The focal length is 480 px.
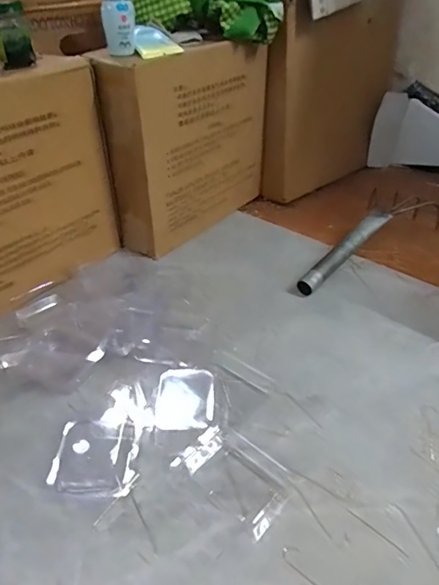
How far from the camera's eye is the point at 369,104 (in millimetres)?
908

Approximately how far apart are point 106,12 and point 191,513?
556 millimetres

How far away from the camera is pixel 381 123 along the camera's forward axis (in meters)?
0.947

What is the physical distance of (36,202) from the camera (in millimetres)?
592

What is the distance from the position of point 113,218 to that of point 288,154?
0.334 m

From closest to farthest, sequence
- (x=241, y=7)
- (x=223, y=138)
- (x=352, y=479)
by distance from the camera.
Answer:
(x=352, y=479), (x=241, y=7), (x=223, y=138)

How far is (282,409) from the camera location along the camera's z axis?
47.7 centimetres

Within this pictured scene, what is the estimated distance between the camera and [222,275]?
2.226 feet

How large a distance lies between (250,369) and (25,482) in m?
0.238

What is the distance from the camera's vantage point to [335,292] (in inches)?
25.17

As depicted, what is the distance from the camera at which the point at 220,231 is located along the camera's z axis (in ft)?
2.539

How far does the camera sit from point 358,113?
902mm

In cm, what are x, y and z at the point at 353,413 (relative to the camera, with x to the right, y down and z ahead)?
(13.0, 11.8, 47.8)

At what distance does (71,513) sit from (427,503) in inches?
11.56

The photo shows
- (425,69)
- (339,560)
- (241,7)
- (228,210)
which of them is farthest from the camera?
(425,69)

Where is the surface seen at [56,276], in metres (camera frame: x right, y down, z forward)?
(-0.225, -0.023, 0.651)

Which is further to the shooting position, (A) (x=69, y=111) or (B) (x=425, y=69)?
(B) (x=425, y=69)

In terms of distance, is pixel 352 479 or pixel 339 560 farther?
pixel 352 479

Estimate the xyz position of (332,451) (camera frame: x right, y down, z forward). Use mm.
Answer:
(102, 143, 444)

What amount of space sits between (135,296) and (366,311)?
291 mm

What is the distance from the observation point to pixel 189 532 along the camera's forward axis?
0.388 m

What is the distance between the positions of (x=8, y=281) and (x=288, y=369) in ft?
1.201

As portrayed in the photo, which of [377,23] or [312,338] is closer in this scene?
[312,338]
